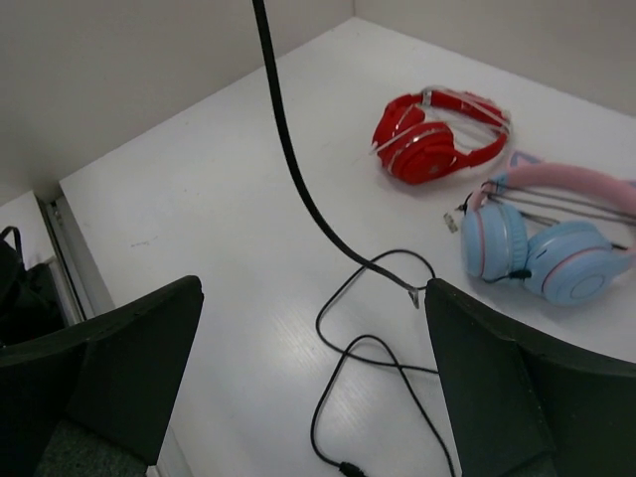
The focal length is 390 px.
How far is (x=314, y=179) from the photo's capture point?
57.0cm

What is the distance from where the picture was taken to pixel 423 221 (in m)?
0.489

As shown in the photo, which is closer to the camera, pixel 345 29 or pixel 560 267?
pixel 560 267

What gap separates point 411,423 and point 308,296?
173 millimetres

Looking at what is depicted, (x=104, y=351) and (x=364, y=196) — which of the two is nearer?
(x=104, y=351)

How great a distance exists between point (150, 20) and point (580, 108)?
68.3 centimetres

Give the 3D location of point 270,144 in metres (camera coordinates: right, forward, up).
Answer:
(-0.091, 0.638, 0.149)

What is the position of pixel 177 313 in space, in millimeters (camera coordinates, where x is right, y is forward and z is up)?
(-48, 125, -25)

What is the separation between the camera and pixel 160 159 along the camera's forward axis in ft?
2.185

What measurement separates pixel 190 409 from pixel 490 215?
361 millimetres

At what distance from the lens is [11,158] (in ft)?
2.028

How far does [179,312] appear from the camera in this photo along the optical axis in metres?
0.127

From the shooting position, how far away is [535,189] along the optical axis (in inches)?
19.10

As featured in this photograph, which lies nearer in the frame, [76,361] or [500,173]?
[76,361]

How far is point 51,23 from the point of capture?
55.7 centimetres

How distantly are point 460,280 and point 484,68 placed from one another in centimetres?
42.9

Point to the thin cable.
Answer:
[275, 98]

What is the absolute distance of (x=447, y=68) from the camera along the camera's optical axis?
682 mm
